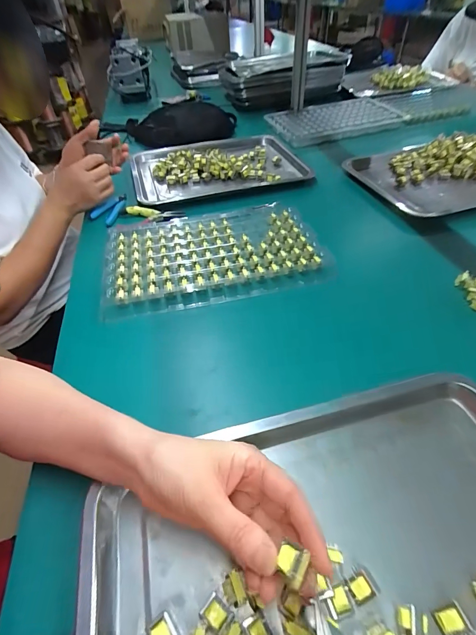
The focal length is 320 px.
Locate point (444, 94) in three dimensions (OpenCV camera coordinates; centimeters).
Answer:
(60.7, -65.6, 94.8)

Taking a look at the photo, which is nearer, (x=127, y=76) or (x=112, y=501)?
(x=112, y=501)

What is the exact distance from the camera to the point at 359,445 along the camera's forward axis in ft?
1.013

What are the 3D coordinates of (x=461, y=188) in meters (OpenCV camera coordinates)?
(0.451, -0.261, 0.648)

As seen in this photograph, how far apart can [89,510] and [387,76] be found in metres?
1.395

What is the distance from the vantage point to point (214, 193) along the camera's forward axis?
64.2 centimetres

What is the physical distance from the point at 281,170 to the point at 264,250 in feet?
1.097

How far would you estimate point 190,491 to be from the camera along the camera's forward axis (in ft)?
0.667

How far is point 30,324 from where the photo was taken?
65.0cm

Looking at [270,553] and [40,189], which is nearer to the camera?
[270,553]

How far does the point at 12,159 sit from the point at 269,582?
2.600 feet

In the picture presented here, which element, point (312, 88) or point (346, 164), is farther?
point (312, 88)

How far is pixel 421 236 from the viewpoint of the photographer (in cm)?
54.5

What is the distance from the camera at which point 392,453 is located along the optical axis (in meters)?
0.305

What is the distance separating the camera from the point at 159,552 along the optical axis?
256 millimetres

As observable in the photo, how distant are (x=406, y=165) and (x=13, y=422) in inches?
31.74

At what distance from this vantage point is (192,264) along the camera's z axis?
490 millimetres

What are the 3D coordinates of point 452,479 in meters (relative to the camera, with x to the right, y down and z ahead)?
(0.192, 0.145, 0.287)

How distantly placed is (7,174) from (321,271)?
602 millimetres

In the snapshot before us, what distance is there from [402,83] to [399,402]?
3.900 feet

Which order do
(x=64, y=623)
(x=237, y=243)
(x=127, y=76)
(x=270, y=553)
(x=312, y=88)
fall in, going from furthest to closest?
(x=127, y=76) > (x=312, y=88) > (x=237, y=243) > (x=64, y=623) > (x=270, y=553)

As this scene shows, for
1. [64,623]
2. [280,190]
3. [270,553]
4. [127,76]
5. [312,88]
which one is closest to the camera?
[270,553]

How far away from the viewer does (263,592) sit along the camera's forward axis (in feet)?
0.596
